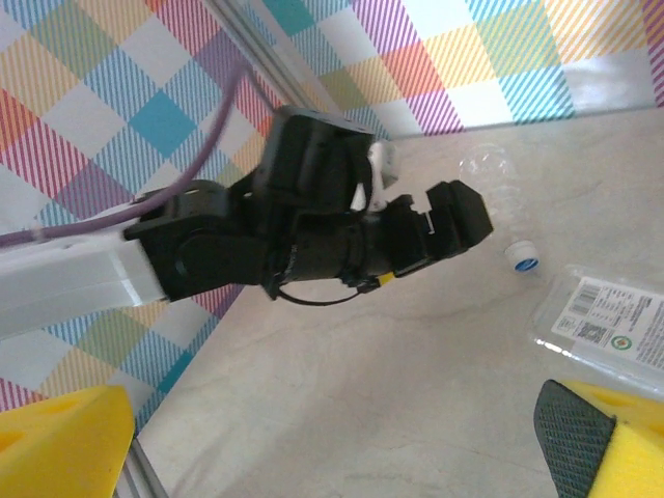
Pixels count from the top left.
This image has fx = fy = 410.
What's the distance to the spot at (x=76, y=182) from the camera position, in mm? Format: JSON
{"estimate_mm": 656}
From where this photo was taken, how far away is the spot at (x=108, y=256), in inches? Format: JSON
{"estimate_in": 9.8}
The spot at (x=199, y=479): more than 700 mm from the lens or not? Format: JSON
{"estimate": false}
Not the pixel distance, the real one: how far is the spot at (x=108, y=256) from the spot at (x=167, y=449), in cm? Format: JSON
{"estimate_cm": 49.4}
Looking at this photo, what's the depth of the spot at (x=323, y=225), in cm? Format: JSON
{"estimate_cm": 30.0}
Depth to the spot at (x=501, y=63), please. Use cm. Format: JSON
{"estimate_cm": 55.2}
